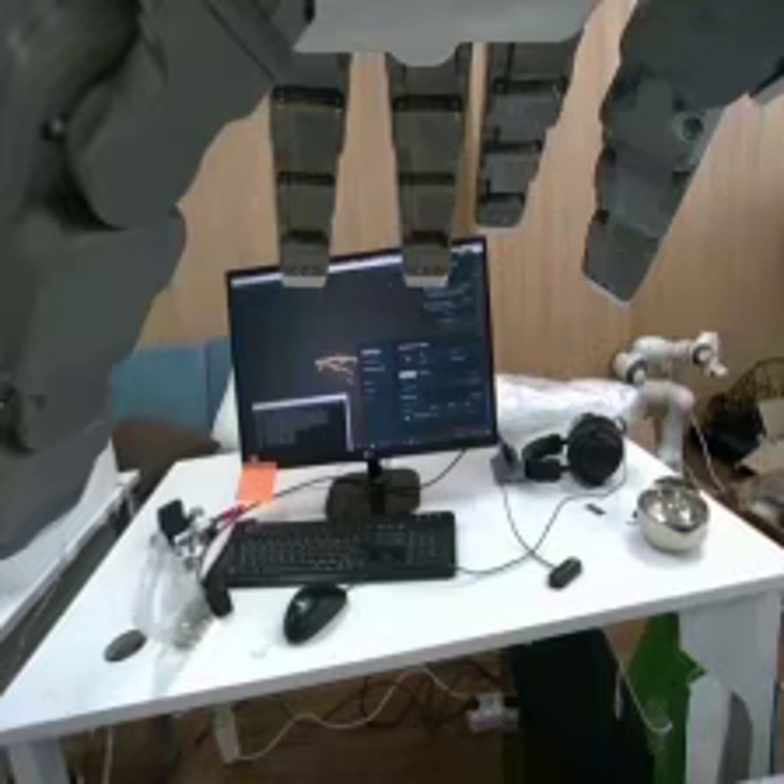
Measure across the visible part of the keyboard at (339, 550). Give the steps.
Actual span ≈ 41.2 cm
Edge pixels: (228, 555), (452, 545)
Apparent span = √((452 − 228)² + (555 − 545)²) = 224 px
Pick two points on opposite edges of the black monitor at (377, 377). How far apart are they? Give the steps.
Actual span ≈ 52.6 cm
Edge pixels: (239, 389), (490, 368)
Apparent span = √((490 − 239)² + (389 − 368)²) = 252 px
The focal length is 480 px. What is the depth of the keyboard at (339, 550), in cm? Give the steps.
Depth = focal length × actual span ÷ apparent span = 480 × 41.2 ÷ 224 = 88.3 cm
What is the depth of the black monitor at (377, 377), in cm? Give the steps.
Depth = focal length × actual span ÷ apparent span = 480 × 52.6 ÷ 252 = 100.2 cm
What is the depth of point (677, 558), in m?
0.79
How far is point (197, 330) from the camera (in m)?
2.59
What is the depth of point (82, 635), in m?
0.76
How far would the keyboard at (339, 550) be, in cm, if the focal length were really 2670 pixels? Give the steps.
Depth = focal length × actual span ÷ apparent span = 2670 × 41.2 ÷ 224 = 491.1 cm
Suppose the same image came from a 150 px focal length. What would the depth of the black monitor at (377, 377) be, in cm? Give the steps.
Depth = focal length × actual span ÷ apparent span = 150 × 52.6 ÷ 252 = 31.3 cm
